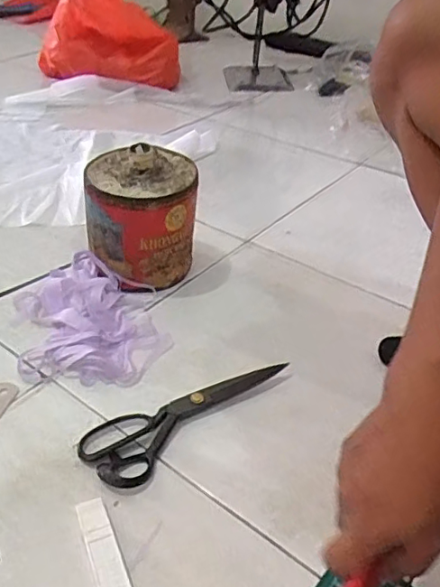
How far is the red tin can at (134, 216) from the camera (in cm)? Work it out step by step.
Opposite edges: (140, 142), (140, 290)
True size ≈ 20.0 cm
Apparent size = 290 − 142 = 148 px
Focal length ≈ 560 px
Depth = focal length × true size ÷ apparent size = 560 × 20.0 ÷ 148 = 75.7 cm
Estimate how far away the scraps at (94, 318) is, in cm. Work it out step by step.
Opposite edges: (23, 352), (166, 351)
True size ≈ 17.9 cm
Apparent size = √((166 − 23)² + (352 − 351)²) = 143 px
Depth = focal length × true size ÷ apparent size = 560 × 17.9 ÷ 143 = 70.1 cm
